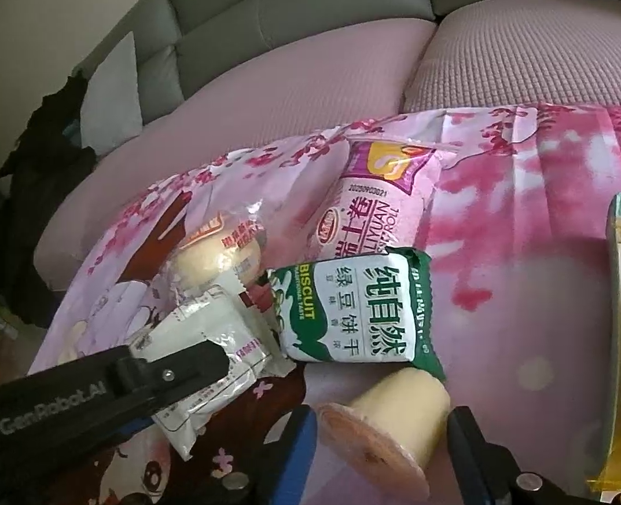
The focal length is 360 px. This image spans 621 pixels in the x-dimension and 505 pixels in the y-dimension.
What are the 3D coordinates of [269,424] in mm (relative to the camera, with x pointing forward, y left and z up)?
(152, 22, -78)

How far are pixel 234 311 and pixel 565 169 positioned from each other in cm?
19.5

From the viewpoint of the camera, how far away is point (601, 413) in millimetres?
85

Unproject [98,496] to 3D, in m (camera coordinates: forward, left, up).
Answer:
(0.175, 0.162, -0.155)

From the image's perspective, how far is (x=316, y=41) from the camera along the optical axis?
680mm

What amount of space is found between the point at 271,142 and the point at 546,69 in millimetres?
283

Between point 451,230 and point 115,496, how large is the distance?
264mm

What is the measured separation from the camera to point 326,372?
0.511 ft

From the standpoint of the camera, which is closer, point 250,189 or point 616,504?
point 616,504

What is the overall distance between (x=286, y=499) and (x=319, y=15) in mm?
924

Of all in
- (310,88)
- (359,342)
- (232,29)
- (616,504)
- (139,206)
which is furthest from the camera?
(232,29)

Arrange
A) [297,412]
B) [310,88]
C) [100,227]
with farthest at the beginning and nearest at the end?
[100,227] → [310,88] → [297,412]

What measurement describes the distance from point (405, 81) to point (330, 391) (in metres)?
0.428

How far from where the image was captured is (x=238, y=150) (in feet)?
1.303

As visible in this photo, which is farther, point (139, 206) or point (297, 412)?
point (139, 206)

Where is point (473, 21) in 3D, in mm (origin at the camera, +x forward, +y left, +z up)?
(448, -232, 394)

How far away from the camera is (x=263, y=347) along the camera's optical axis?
16.5cm

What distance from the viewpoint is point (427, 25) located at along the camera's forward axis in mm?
646

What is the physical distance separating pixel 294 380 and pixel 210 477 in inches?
2.67

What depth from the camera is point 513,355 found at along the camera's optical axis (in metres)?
0.118

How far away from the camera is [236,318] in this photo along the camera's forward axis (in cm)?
16.6

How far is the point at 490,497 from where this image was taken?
2.22 inches

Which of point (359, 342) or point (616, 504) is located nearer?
point (616, 504)
